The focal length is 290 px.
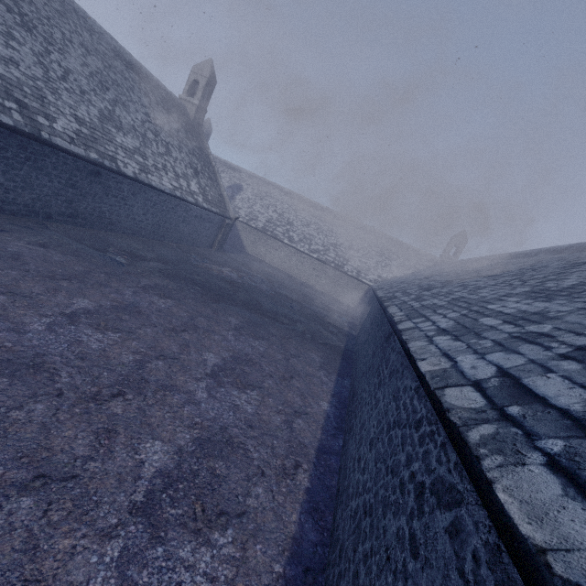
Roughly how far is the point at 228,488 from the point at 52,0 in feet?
66.9

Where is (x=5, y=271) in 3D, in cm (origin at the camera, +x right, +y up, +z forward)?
(-669, 50, 680)

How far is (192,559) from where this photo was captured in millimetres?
3203

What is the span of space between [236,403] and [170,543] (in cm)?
296

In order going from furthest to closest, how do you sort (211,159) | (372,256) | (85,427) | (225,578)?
(372,256) > (211,159) > (85,427) > (225,578)

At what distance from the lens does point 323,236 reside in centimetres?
3384

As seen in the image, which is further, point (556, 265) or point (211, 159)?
point (211, 159)

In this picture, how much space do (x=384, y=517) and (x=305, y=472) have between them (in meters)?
2.51

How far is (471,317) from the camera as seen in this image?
211 inches

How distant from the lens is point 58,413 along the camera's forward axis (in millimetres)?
4086

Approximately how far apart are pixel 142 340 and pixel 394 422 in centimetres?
562

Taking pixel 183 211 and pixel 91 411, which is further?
pixel 183 211

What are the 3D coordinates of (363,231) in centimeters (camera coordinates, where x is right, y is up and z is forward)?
(855, 755, 3578)

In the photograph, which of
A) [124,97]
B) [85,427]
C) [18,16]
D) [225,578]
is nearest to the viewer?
[225,578]

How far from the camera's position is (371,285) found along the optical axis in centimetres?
2964

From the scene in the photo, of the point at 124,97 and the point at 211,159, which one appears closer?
the point at 124,97

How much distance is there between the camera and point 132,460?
13.0ft

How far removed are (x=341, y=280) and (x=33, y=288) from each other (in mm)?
26800

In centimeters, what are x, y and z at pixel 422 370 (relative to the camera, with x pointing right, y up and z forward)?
(153, -92, 347)

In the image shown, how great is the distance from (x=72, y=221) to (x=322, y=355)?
11873 millimetres

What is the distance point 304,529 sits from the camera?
4.16 m

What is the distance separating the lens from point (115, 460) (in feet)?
12.6

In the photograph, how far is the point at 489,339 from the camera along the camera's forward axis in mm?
3926
